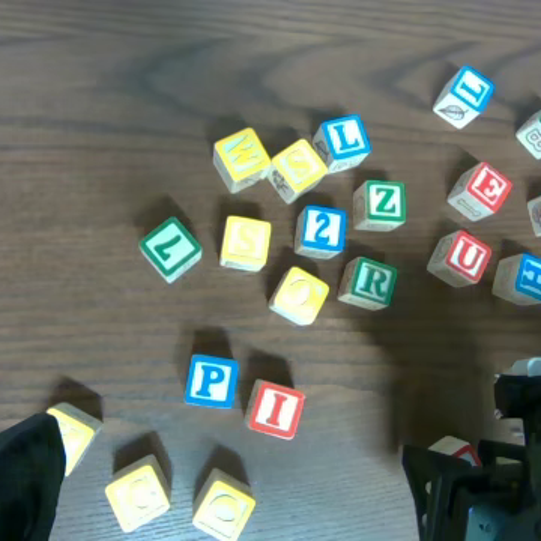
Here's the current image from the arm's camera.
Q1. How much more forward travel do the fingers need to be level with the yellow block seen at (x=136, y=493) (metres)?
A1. About 0.132m

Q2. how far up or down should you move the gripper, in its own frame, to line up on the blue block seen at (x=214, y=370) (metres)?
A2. Down 0.121m

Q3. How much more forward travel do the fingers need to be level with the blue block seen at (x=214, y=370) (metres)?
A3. About 0.180m

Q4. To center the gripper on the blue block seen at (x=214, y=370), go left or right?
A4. Left

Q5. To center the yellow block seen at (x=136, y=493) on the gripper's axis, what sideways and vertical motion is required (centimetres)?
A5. Left 9.3cm / down 17.6cm

